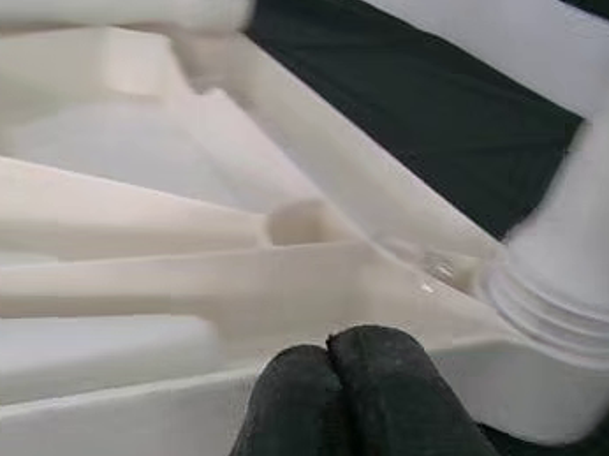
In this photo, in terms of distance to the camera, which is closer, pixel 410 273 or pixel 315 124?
pixel 410 273

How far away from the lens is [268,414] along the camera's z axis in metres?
0.074

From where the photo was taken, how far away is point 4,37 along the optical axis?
361 mm

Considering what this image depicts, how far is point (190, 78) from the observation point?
423 mm

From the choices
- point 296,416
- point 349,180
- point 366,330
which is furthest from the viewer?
point 349,180

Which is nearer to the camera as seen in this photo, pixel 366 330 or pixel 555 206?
pixel 366 330

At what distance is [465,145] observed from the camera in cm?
50.7

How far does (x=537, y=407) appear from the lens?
23.8cm

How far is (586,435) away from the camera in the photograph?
0.261 m

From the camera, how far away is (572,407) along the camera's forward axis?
236 millimetres

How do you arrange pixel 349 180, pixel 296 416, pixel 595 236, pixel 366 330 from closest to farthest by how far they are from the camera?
pixel 296 416
pixel 366 330
pixel 595 236
pixel 349 180

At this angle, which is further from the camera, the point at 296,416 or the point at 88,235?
the point at 88,235

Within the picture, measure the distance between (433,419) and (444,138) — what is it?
45.3cm

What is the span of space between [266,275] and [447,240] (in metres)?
0.085

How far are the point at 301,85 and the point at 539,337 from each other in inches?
8.80

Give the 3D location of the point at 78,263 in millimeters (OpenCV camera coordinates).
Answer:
(-66, 11, 208)

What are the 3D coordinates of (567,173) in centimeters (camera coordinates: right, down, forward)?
(8.2, -1.7, 22.8)

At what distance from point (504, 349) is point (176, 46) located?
273 millimetres

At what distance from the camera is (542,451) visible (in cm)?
25.3

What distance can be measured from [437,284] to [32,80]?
250 mm

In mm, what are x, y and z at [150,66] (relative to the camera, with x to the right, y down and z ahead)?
(-86, -90, 414)

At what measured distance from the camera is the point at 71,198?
0.260 metres

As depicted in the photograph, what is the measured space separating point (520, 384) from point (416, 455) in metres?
0.182
